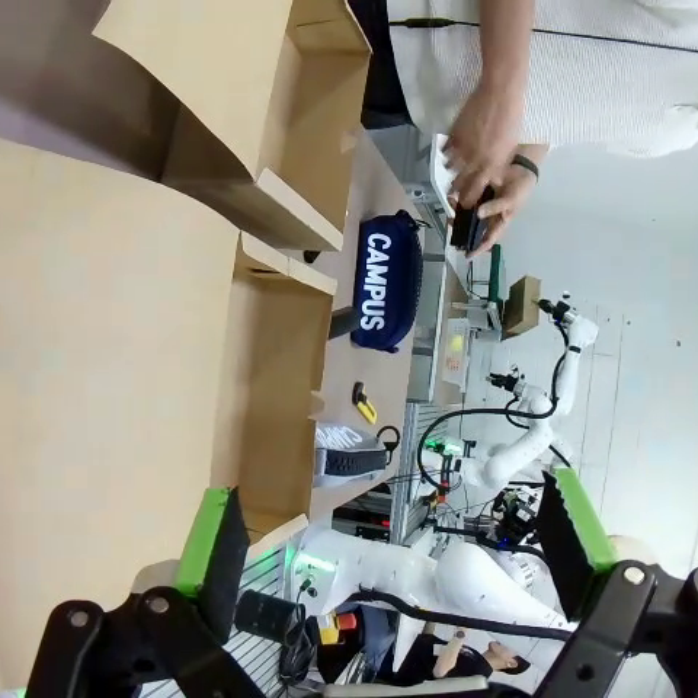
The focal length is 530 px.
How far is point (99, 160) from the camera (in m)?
0.305
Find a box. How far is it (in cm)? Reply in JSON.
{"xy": [268, 73], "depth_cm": 33.1}
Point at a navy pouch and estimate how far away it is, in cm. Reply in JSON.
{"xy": [387, 282], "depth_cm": 81.8}
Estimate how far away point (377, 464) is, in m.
0.687
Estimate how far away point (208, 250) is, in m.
0.301
